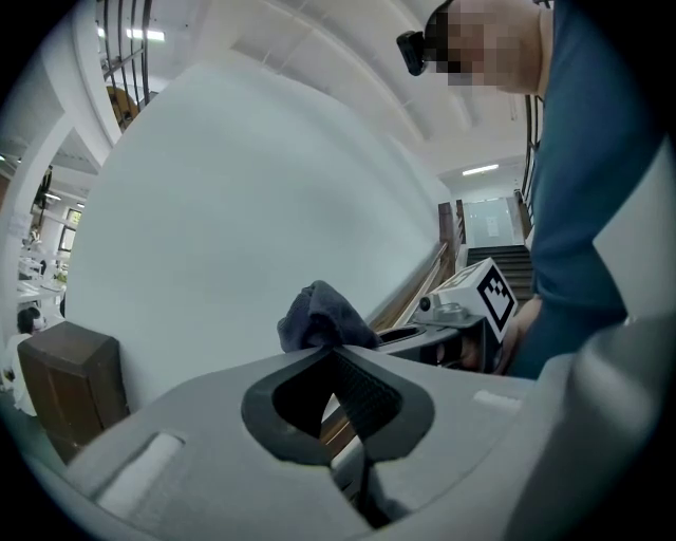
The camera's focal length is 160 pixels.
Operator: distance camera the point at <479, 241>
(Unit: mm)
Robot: 3576 millimetres
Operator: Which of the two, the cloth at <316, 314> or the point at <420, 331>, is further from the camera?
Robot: The point at <420, 331>
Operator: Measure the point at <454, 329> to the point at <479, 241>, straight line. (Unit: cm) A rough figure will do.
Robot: 527 centimetres
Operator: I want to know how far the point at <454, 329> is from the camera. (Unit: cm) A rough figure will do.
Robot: 12 centimetres
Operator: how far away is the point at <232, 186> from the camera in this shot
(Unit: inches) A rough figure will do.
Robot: 12 inches
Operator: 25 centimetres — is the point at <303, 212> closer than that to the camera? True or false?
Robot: False
